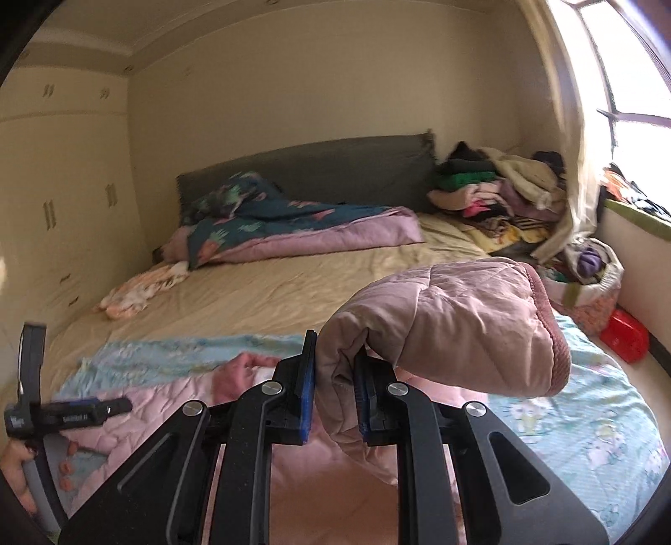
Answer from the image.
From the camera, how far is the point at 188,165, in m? Approx. 1.995 meters
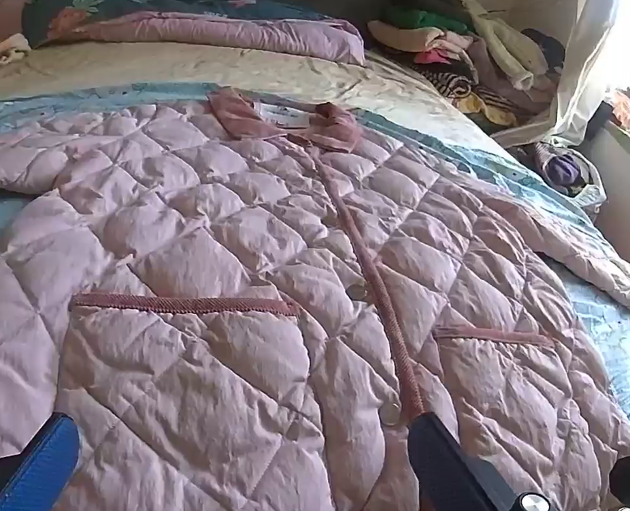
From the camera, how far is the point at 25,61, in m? Approx. 0.851 meters
